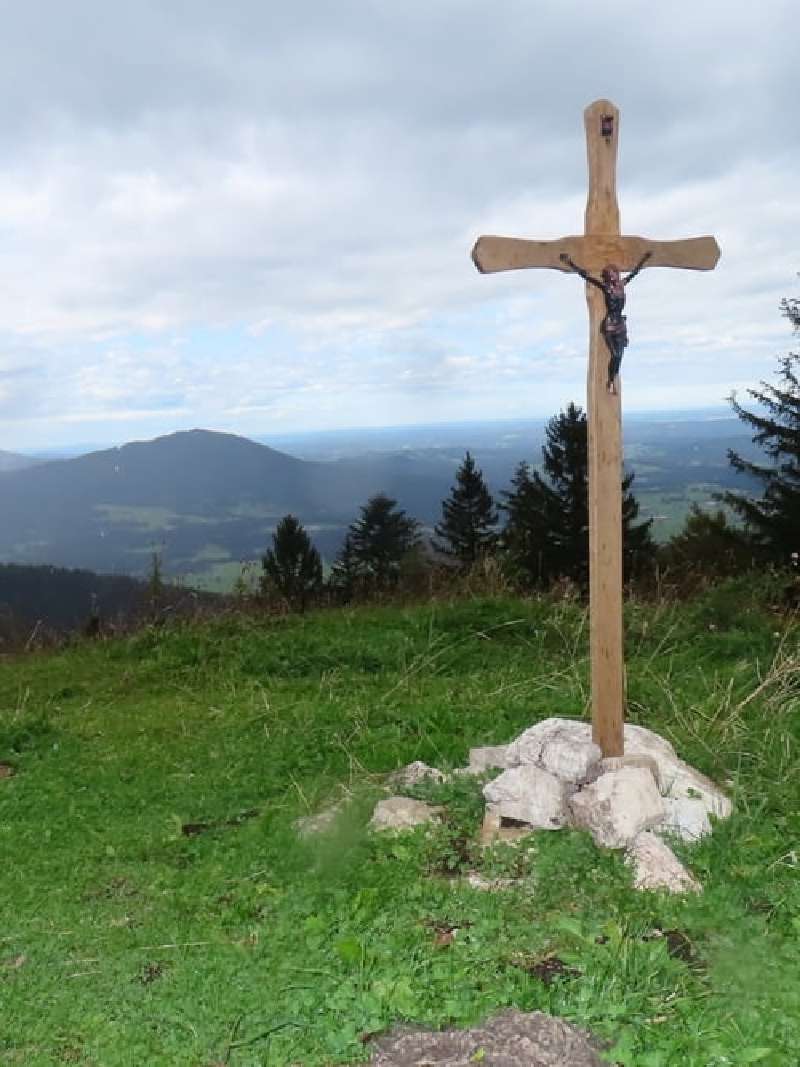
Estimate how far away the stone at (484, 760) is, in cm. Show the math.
Opposite edges: (459, 768), (507, 764)
Real span ≈ 24.5 cm
Apparent span = √((507 − 459)² + (768 − 764)²) = 48 px
Focal length ≈ 900 px
Depth = focal length × real span ÷ apparent span = 900 × 24.5 ÷ 48 = 459.4 cm
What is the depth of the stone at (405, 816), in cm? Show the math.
Opposite edges: (369, 819), (441, 819)
Real span ≈ 33.1 cm
Apparent span = 441 − 369 = 72 px
Depth = focal length × real span ÷ apparent span = 900 × 33.1 ÷ 72 = 413.8 cm
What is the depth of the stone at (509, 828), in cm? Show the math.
Opposite edges: (480, 828), (532, 828)
Real span ≈ 22.4 cm
Apparent span = 532 − 480 = 52 px
Depth = focal length × real span ÷ apparent span = 900 × 22.4 ÷ 52 = 387.7 cm
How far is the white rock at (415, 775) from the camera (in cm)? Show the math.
Opposite edges: (388, 785), (450, 776)
Real span ≈ 31.3 cm
Apparent span = √((450 − 388)² + (785 − 776)²) = 63 px
Depth = focal length × real span ÷ apparent span = 900 × 31.3 ÷ 63 = 447.1 cm
